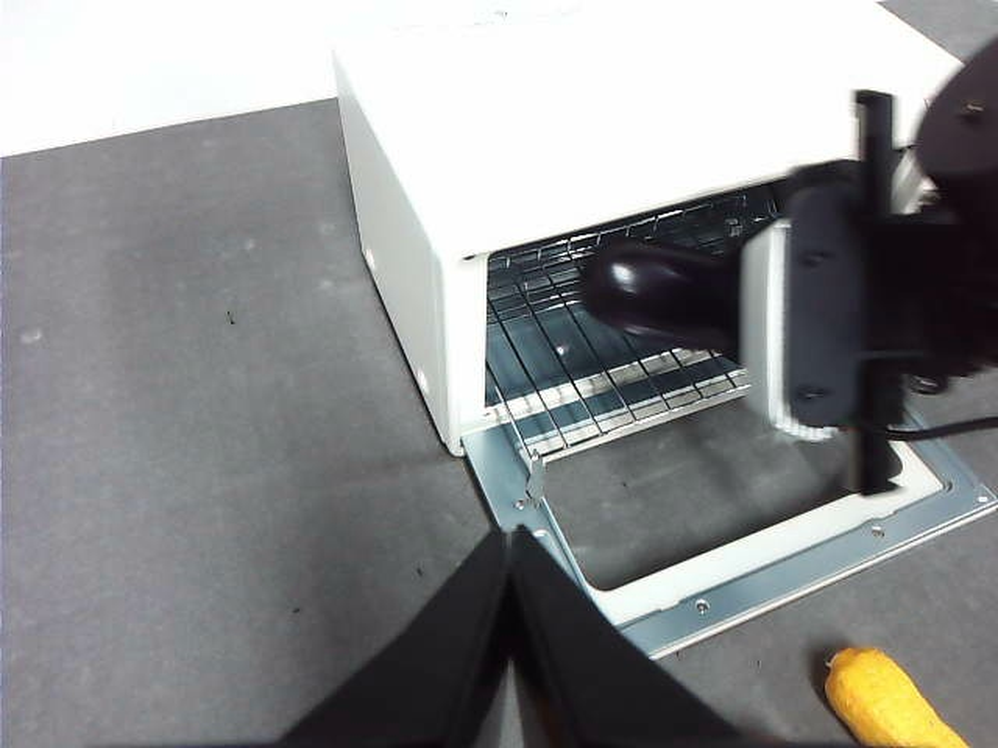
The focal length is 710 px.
[request] Vertically, in the gripper's view, how far is the oven at (624, 109) from the jaws' center line? Roughly is fine. Say it as you would aloud.
[reply] up three inches
[request] Vertically, in the gripper's view, how far is the cob at (889, 703) from the jaws' center line? Roughly is fine. Say it as you would aloud.
[reply] down eight inches
[request] How far in the gripper's pointing direction does the oven at (624, 109) lie beyond the fingertips? Roughly is fine. Say it as you would aloud.
[reply] twelve inches
[request] remaining gripper advance to the cob at (889, 703)? Roughly is fine. Say it as you would aloud.
[reply] seven inches
[request] Gripper needs to go left or right to reach the cob at (889, 703)?
[reply] right
[request] Relative to the hand, does the oven at (624, 109) fall on the left or right?
[reply] right
